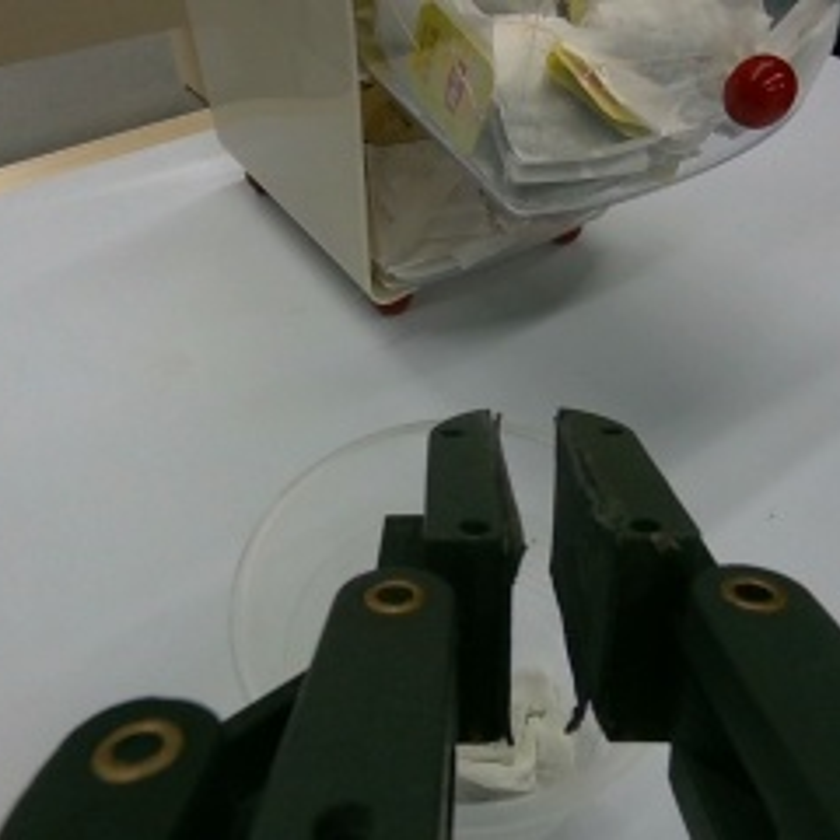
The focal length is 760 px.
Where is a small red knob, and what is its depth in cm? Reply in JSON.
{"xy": [761, 85], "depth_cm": 18.5}
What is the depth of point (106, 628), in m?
0.216
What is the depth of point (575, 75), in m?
0.190
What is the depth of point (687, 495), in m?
0.249
